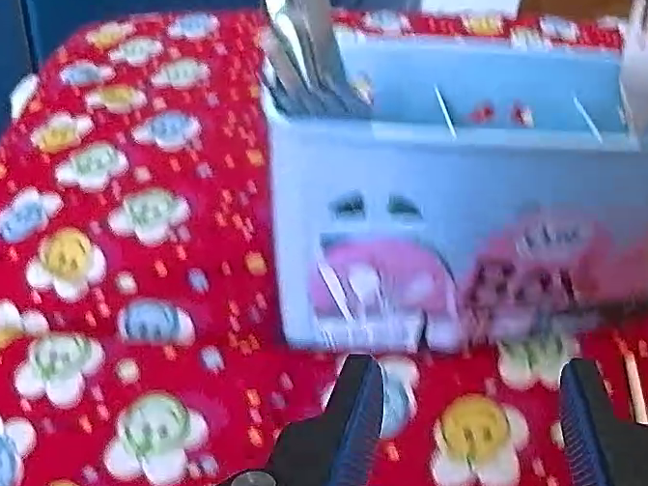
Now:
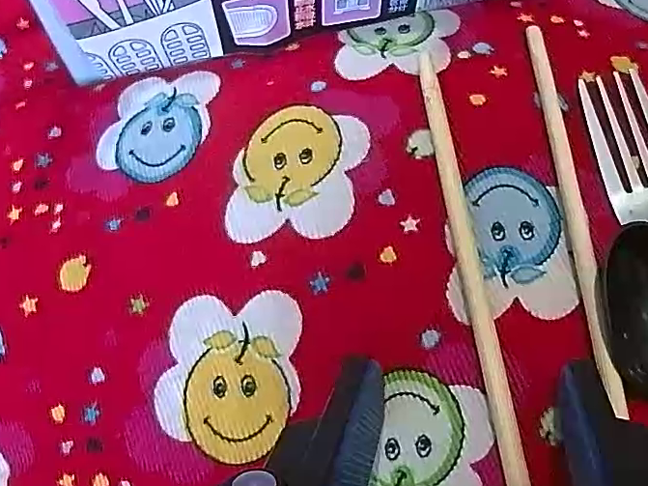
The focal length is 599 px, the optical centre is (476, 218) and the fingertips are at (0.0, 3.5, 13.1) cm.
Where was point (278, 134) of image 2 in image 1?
[466, 417]
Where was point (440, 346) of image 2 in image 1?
out of view
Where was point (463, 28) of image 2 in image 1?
[582, 352]
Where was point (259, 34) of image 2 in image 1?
[445, 340]
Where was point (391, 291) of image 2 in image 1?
out of view
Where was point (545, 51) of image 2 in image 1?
[637, 375]
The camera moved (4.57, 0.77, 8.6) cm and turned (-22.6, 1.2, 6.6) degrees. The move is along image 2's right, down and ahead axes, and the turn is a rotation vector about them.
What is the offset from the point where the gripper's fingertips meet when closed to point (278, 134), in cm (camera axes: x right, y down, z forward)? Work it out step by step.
In image 1: (466, 417)
Lens distortion: small
Without the rotation = (466, 417) rotated by (22.6, -1.2, -6.6) degrees = (463, 175)
Parallax in x = 463 - 278 = 185 px
Pixels from centre = 463 - 476 = -13 px
Depth = (focal length * move right - pixels from centre * move ahead) / parallax = (599 * 4.57 - (-13) * 8.6) / 185 = (2737.43 - (-111.8)) / 185 = 2849.23 / 185 = 15.4 cm
Right of the camera ≈ -5.3 cm
Down from the camera ≈ -2.3 cm
Offset = (right, down, depth) - fingertips = (-5.3, -2.3, 15.4) - (0.0, 3.5, 13.1) = (-5.3, -5.8, 2.3) cm
Would the fingertips close on that exact spot? no
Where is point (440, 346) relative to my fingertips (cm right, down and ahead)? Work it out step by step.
In image 1: out of view, so can't triangulate
Depth ≈ 12.9 cm
Right of the camera = (x - centre x) * depth / focal length = (440 - 476) * 12.9 / 599 = -0.8 cm
Down from the camera = (y - centre y) * depth / focal length = (346 - 218) * 12.9 / 599 = 2.8 cm
Offset = (right, down, depth) - fingertips = (-0.8, 2.8, 12.9) - (0.0, 3.5, 13.1) = (-0.8, -0.7, -0.2) cm
Would the fingertips close on that exact spot? yes
